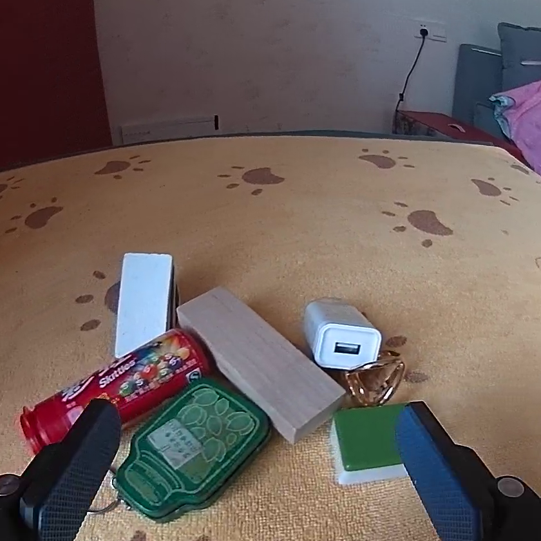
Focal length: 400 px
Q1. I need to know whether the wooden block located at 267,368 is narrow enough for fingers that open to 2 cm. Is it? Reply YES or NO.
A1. NO

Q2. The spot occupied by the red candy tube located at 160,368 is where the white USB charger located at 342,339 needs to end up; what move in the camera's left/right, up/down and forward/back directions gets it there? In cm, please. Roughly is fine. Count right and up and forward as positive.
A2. [-8, -1, -1]

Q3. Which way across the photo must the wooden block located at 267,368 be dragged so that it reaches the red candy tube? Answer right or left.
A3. left

